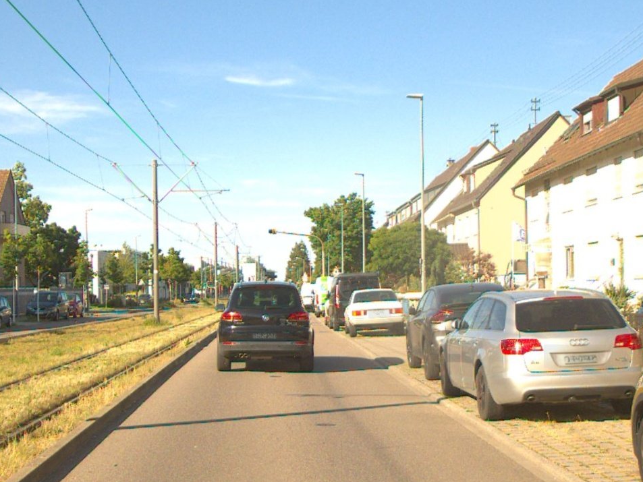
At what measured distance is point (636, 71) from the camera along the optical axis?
47.4 meters

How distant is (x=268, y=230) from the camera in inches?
3144

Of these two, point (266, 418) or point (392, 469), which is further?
point (266, 418)

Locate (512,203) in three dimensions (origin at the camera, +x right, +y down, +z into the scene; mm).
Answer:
(10951, -2064, 63267)

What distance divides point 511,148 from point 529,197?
17992mm

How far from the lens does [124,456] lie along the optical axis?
9.96 m

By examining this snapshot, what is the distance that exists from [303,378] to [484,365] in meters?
6.24

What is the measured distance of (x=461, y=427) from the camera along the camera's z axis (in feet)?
40.3

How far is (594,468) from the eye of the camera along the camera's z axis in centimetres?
938

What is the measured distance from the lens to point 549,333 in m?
12.1

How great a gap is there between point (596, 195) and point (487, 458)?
32534 mm

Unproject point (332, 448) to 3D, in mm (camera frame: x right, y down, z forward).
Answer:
(113, 1945, 10651)

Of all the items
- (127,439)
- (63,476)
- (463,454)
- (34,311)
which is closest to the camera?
(63,476)

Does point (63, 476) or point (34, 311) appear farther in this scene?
point (34, 311)

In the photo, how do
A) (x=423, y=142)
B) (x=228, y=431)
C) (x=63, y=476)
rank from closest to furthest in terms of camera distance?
1. (x=63, y=476)
2. (x=228, y=431)
3. (x=423, y=142)

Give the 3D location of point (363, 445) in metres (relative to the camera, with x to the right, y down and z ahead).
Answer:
(0.42, 1.96, 10.91)

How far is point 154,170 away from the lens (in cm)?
4910

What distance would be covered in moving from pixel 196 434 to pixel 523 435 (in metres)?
3.44

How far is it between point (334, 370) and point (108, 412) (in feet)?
27.6

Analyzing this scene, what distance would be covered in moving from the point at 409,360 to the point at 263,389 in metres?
6.32

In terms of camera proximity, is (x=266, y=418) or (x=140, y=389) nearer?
(x=266, y=418)

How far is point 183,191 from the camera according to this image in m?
49.3

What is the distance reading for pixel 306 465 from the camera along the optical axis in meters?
9.49
